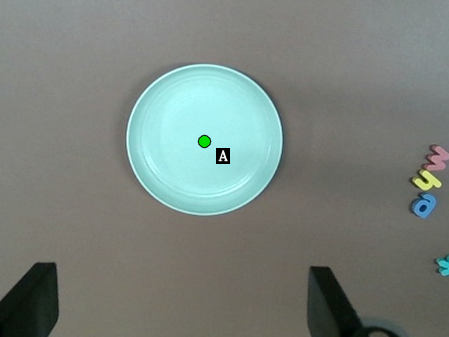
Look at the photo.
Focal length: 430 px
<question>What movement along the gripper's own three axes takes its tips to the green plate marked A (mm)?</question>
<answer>Right: 1 millimeter, up: 6 millimeters, forward: 407 millimeters.</answer>
